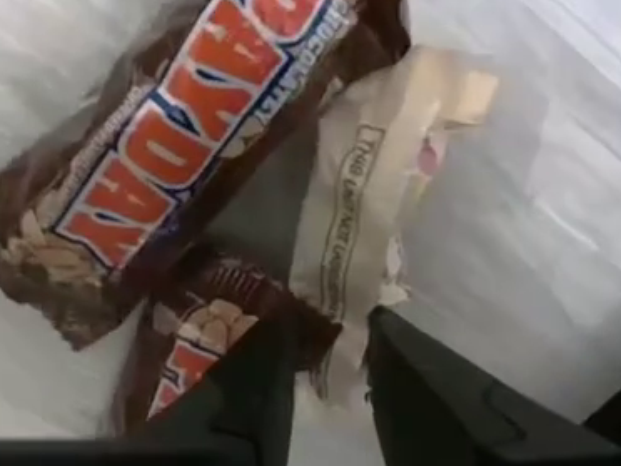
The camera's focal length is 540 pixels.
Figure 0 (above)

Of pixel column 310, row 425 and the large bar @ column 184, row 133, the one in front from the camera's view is the large bar @ column 184, row 133.
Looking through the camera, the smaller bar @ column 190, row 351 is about 99 mm away.
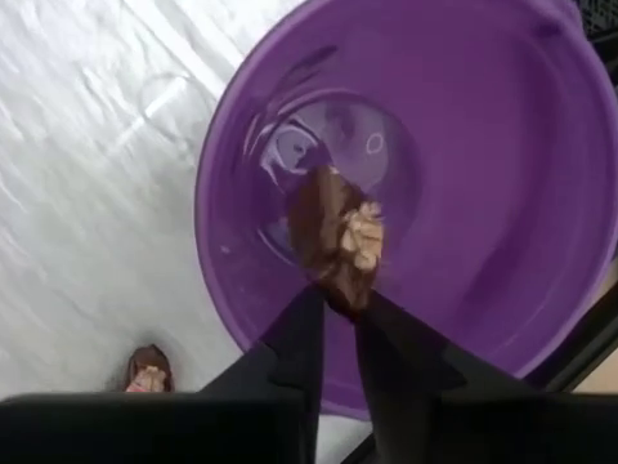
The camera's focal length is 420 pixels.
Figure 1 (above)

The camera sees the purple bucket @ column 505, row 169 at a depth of 175 mm.
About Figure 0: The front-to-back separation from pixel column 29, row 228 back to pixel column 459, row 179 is 30 mm.
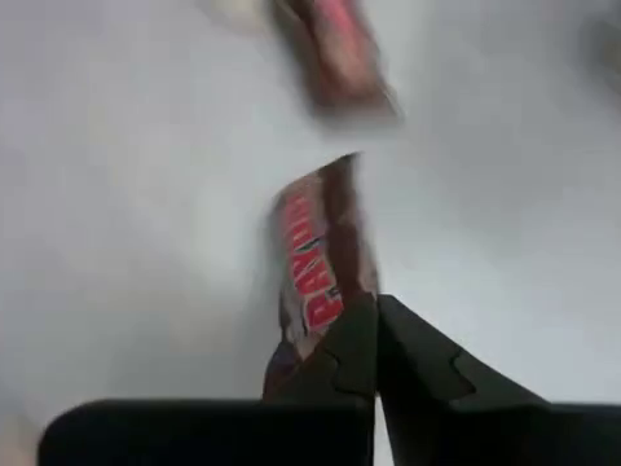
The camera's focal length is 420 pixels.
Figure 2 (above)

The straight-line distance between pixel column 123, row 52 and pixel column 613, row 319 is 255 mm.
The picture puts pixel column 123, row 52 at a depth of 178 mm.
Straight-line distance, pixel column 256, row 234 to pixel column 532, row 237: 131 mm.
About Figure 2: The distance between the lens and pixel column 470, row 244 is 190 mm.
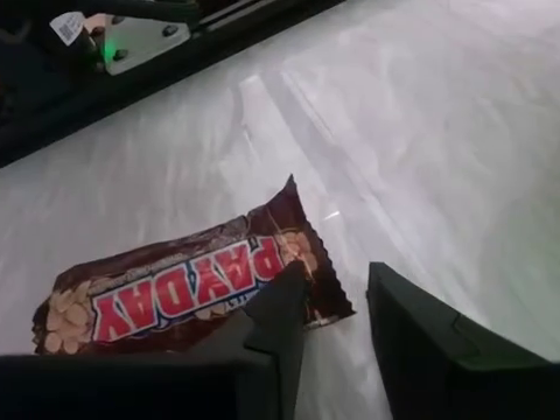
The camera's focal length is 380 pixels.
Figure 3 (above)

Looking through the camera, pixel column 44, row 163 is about 189 mm away.
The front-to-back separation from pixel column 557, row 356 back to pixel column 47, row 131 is 105 mm.
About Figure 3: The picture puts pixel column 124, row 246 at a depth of 143 mm.
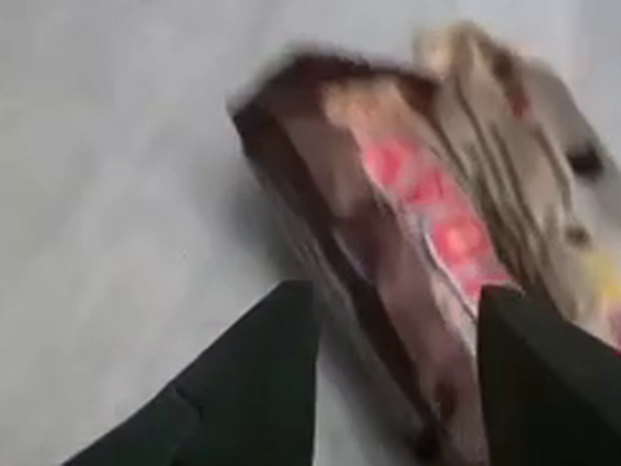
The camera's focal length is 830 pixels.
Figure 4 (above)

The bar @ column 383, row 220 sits 127 mm from the camera.
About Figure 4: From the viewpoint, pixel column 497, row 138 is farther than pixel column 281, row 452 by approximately 81 mm.
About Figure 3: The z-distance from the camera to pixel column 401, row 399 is 79 mm.
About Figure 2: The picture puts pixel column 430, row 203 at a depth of 191 mm.
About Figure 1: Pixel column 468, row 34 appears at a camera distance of 152 mm.
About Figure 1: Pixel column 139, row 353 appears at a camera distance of 231 mm.
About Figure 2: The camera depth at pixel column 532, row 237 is 197 mm.
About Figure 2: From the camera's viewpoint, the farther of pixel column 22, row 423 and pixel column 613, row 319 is pixel column 613, row 319.
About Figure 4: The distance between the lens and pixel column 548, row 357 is 82 mm.
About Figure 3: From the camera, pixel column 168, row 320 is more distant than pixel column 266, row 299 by 41 mm.
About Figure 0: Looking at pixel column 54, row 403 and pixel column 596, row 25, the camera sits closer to pixel column 596, row 25.
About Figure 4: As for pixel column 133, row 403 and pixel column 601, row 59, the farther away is pixel column 601, row 59.
